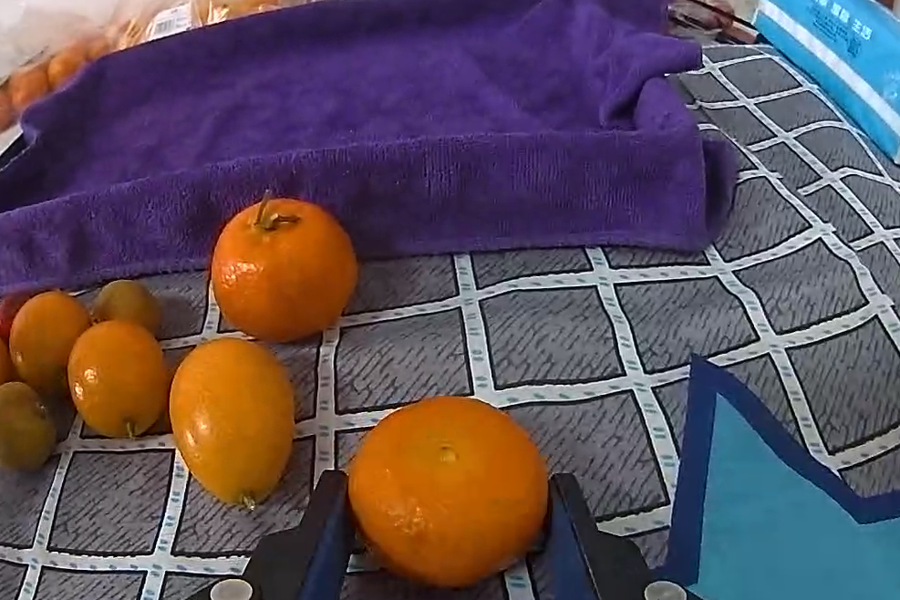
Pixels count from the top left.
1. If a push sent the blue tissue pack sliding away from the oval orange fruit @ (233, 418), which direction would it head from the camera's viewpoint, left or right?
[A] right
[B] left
A
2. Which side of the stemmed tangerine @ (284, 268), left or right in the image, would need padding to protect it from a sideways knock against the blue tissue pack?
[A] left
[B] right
B
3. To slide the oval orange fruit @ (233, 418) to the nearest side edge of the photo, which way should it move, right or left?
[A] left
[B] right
A
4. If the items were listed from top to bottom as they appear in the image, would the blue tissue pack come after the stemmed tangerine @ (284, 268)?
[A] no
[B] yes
A
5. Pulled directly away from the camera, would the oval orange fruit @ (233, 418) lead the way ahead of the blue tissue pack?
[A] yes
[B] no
B
